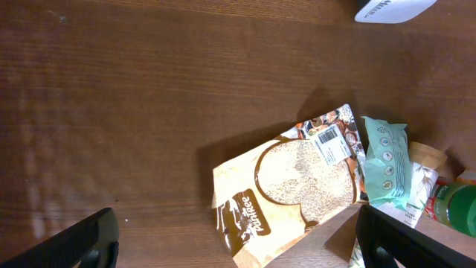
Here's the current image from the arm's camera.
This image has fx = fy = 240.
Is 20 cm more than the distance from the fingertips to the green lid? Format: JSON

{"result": false}

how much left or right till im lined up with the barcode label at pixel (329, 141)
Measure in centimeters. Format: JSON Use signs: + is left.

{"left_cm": -12.6}

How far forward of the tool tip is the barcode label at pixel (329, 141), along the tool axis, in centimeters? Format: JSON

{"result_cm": 22.4}

